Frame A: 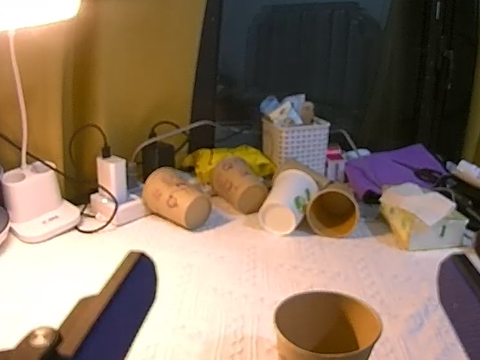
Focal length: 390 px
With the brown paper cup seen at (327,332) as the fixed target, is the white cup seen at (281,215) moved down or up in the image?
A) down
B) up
A)
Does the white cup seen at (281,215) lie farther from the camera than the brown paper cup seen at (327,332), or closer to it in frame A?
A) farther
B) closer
A)
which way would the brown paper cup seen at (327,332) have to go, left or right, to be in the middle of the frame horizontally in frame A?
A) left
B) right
A)
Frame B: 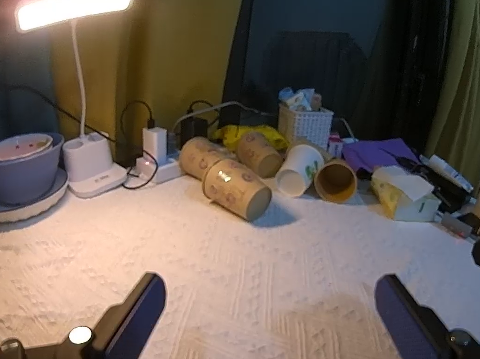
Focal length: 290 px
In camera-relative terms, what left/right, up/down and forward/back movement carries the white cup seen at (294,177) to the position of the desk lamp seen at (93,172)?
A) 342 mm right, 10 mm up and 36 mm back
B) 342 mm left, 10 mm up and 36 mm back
B)
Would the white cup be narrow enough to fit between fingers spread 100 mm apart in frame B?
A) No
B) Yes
B)
